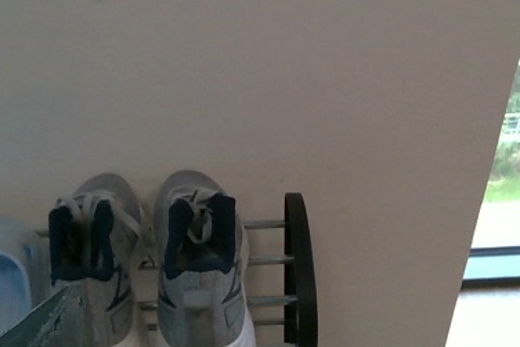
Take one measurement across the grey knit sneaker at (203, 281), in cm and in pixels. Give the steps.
True size ≈ 6.6 cm
Opposite edges: (159, 283), (241, 281)
Size in the image = √((241 − 159)² + (283 − 281)²) = 82 px
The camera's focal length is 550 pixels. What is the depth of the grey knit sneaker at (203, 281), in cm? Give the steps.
Depth = focal length × true size / size in the image = 550 × 6.6 / 82 = 44.3 cm
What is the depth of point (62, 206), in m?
0.464
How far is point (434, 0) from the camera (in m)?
0.541
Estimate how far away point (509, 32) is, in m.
0.567
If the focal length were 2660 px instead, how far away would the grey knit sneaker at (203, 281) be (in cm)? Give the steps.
Depth = focal length × true size / size in the image = 2660 × 6.6 / 82 = 214.1 cm
